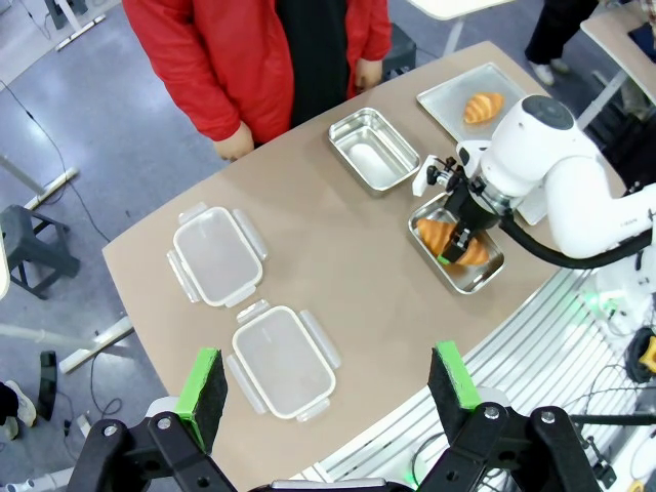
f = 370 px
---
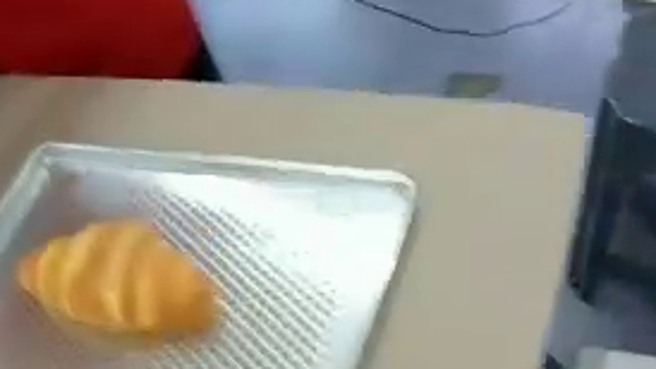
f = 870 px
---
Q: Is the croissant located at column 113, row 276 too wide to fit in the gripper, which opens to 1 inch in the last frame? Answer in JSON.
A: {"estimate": true}
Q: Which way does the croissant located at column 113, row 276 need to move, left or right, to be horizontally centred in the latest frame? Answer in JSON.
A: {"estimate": "right"}
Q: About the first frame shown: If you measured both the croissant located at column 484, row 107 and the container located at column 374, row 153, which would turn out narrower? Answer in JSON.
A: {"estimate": "croissant"}
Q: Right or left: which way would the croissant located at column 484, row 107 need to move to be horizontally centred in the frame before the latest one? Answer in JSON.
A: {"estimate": "left"}
